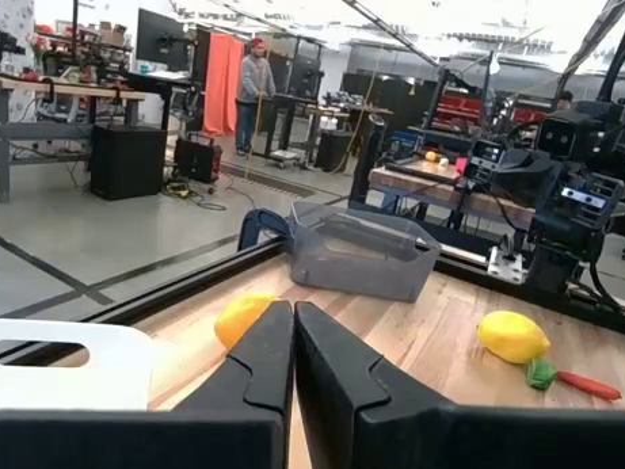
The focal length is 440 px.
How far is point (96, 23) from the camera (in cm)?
443.7
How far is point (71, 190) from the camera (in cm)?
374.7
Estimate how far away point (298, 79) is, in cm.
541.8
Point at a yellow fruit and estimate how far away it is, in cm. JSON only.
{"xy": [514, 339], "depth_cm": 47.1}
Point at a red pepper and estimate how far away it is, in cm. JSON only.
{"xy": [593, 386], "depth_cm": 45.1}
